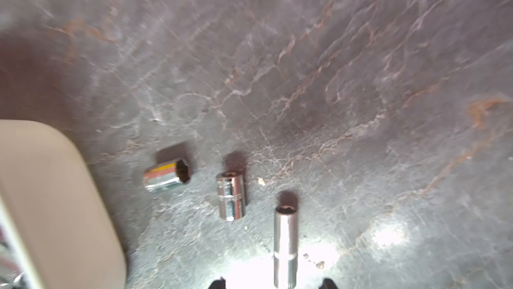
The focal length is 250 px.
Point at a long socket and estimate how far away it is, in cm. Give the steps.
Position in the image: (285, 247)
Opposite edges: (284, 288), (286, 205)
Span in the image = √((286 − 284)² + (288 − 205)²) = 83 px
Actual span ≈ 4.9 cm
Distance = focal length × actual span ÷ span in the image = 250 × 4.9 ÷ 83 = 14.8 cm
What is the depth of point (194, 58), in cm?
15.6
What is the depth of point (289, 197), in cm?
15.9
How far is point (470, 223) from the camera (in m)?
0.143
